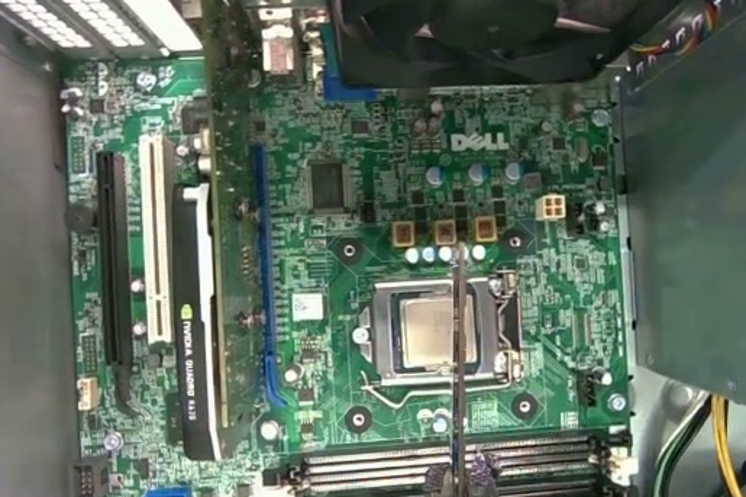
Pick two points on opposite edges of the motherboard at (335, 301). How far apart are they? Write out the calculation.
Real size: about 24.3 cm
Edge pixels: (74, 301), (622, 301)
Apparent size = 622 - 74 = 548 px
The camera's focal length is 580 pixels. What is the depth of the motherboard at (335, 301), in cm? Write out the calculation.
Depth = focal length * real size / apparent size = 580 * 24.3 / 548 = 25.7 cm
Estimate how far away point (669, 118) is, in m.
0.232
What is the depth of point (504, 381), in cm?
25.8
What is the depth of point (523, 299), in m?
0.263
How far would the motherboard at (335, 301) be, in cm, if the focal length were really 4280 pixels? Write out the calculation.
Depth = focal length * real size / apparent size = 4280 * 24.3 / 548 = 189.8 cm
